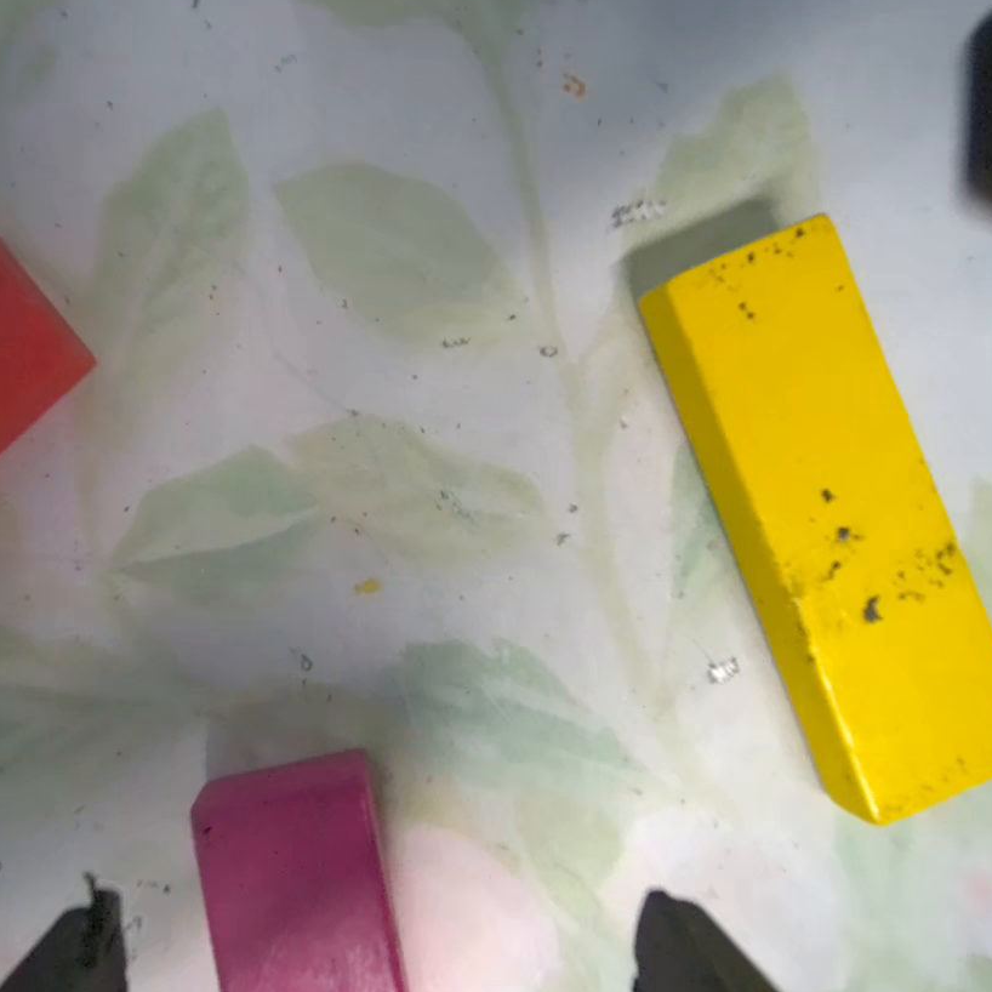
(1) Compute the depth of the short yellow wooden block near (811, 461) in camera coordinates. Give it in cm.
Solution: 13 cm
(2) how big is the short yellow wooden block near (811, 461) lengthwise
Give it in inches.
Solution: 3 in
